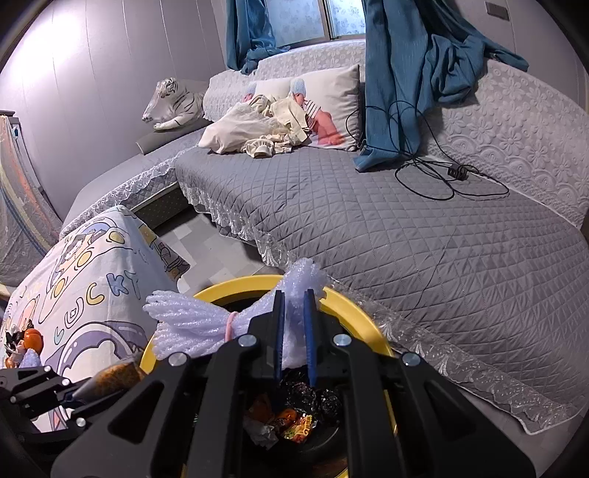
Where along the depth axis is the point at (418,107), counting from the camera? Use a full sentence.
The distance from the camera to the point at (418,107) is 60.7 cm.
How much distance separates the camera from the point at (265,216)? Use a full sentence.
The camera's distance to the point at (265,216) comes out to 61.0 cm.
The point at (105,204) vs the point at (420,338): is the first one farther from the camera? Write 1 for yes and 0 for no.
1
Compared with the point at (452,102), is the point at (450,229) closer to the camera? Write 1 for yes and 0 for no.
1
